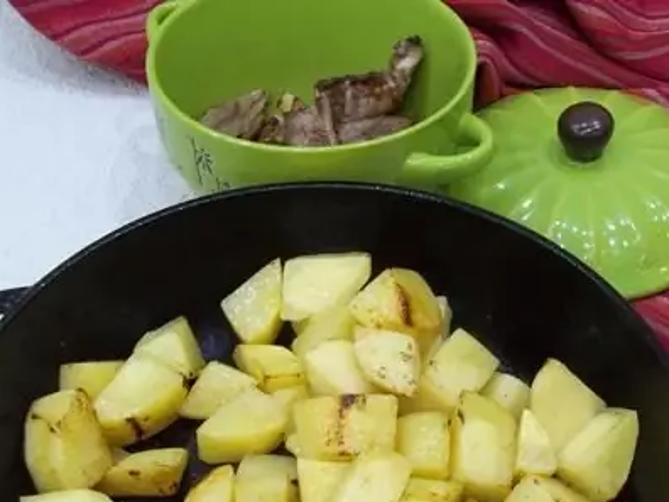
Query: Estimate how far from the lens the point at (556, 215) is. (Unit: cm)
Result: Estimated at 74.2 cm.
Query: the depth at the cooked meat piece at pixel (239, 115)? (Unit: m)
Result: Its depth is about 0.746 m.
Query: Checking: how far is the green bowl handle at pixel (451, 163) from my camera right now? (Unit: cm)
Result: It's 70.7 cm away.
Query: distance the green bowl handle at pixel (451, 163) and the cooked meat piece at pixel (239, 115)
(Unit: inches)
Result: 3.8 in
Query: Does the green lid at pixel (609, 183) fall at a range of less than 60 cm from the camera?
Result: no
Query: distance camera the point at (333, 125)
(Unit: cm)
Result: Its depth is about 74.5 cm.
